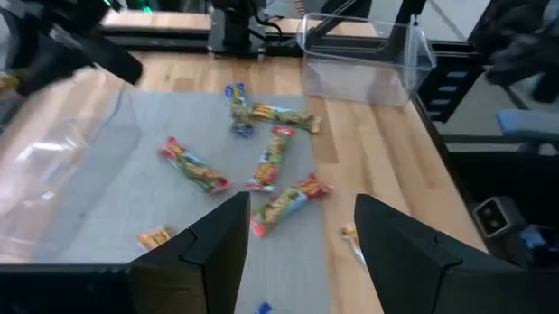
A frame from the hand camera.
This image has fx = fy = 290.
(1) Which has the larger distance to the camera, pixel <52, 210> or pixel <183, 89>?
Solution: pixel <183, 89>
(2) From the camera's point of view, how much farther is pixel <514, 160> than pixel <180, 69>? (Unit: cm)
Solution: 14.1 cm
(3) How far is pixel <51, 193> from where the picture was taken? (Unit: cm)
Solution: 40.3 cm
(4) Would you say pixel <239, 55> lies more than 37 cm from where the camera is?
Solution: yes
